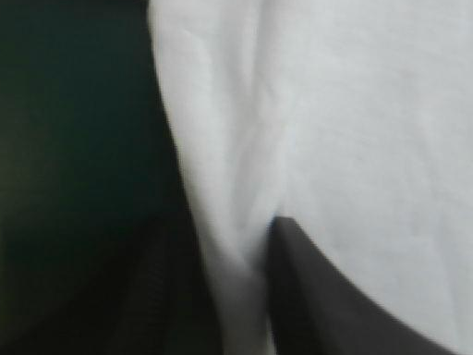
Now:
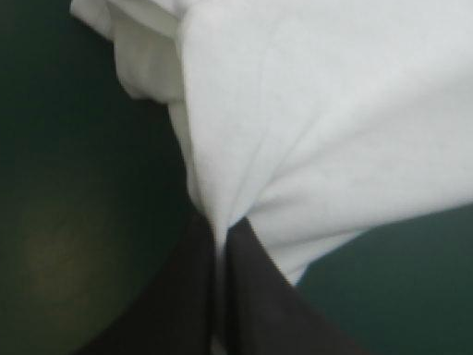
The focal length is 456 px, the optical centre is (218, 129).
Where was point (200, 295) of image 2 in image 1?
on the gripper
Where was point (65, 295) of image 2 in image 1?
out of view
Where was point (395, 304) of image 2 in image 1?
out of view
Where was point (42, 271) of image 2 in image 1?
out of view
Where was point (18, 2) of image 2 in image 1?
out of view
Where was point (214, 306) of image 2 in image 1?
on the gripper
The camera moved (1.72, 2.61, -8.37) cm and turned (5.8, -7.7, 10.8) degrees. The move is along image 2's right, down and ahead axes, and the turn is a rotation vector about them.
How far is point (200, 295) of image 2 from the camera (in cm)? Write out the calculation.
Same point in image 1: it moves with the camera, so can't triangulate
Depth by eye ≈ 8.1 cm
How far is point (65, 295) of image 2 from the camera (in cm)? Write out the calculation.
Same point in image 1: out of view, so can't triangulate
Depth by eye ≈ 20.5 cm
